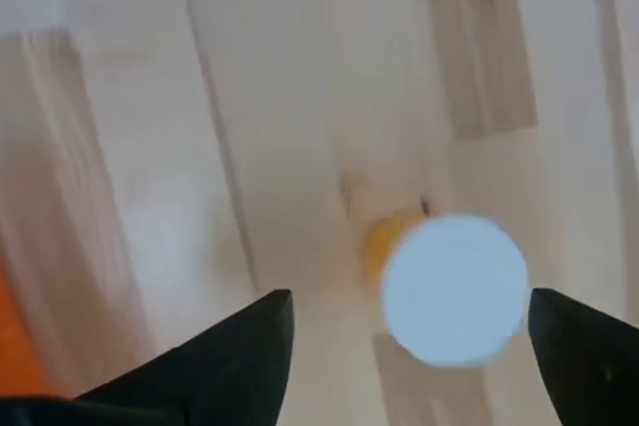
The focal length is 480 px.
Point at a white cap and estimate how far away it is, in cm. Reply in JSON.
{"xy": [457, 290], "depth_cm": 14.0}
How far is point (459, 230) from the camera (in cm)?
13.8
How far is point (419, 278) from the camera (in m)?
0.138
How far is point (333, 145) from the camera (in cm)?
19.6
